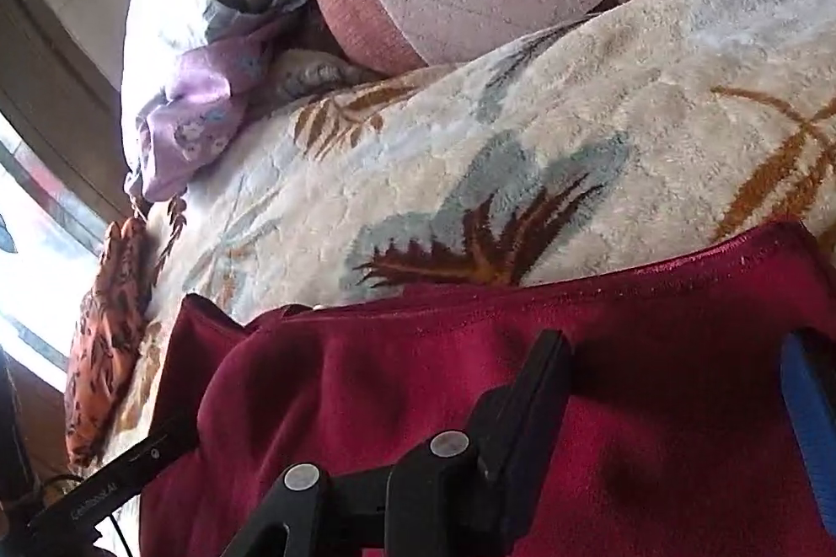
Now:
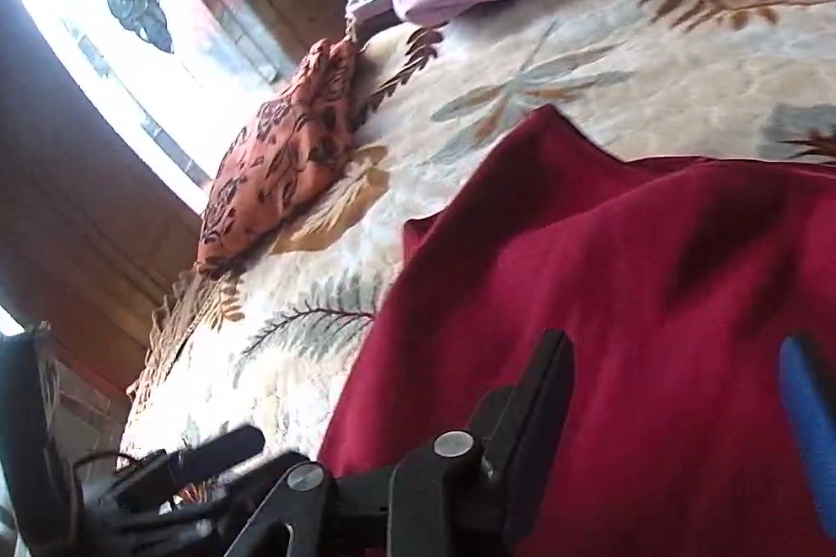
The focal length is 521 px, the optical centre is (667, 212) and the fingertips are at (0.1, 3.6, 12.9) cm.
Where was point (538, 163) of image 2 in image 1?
[199, 343]
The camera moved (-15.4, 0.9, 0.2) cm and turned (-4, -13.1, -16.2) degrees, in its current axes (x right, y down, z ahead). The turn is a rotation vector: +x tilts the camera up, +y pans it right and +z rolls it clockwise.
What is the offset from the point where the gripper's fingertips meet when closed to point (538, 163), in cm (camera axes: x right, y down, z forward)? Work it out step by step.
In image 1: (199, 343)
Lens distortion: too large to triangulate
Depth by eye ≈ 23.6 cm
Right of the camera = (x - centre x) × depth / focal length = (538 - 667) × 23.6 / 521 = -5.8 cm
Down from the camera = (y - centre y) × depth / focal length = (163 - 212) × 23.6 / 521 = -2.2 cm
Offset = (right, down, depth) - fingertips = (-5.8, -2.2, 23.6) - (0.1, 3.6, 12.9) = (-5.9, -5.8, 10.7) cm
Would the fingertips close on that exact spot? no
